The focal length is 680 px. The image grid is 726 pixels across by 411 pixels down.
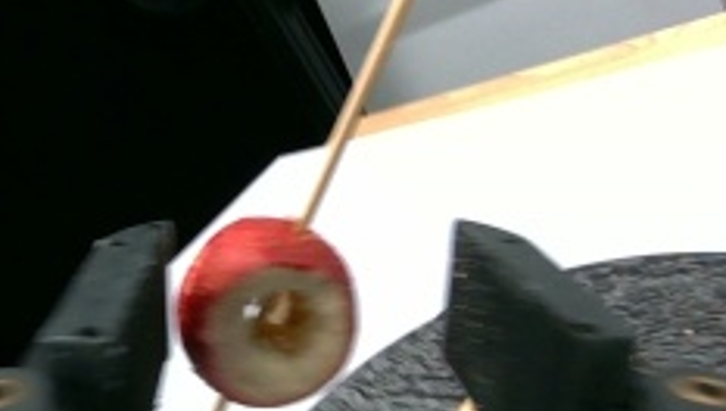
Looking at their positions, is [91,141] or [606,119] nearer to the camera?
[606,119]

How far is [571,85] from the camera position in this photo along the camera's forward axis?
43.0 centimetres

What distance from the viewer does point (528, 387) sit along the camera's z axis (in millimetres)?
83

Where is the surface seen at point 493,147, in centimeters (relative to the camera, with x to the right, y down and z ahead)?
(7.4, -3.3, 41.5)

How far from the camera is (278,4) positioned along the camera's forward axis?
1.45m

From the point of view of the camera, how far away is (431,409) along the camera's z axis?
225mm

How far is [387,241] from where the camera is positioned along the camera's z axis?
1.252 feet

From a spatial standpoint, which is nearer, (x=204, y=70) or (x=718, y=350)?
(x=718, y=350)

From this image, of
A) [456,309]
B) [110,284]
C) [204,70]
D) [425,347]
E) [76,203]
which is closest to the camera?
[110,284]

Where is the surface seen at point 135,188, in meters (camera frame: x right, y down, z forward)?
(-0.454, -0.035, 1.301)

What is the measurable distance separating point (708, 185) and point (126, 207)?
116.8 cm

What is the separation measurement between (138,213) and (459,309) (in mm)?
1290

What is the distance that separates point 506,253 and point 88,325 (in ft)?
0.18

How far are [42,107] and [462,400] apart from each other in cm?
116.3

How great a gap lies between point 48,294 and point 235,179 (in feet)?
1.58

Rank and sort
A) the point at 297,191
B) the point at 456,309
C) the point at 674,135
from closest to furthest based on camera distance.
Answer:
the point at 456,309
the point at 674,135
the point at 297,191

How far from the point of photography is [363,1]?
5.488ft

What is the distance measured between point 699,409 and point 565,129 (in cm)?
33.1

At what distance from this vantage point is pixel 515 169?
374 millimetres

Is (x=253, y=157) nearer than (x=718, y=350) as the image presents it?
No

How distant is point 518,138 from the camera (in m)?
0.41

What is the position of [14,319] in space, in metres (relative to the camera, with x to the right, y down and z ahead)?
(-0.616, 0.201, 1.110)

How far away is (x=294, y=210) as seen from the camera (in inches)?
19.82
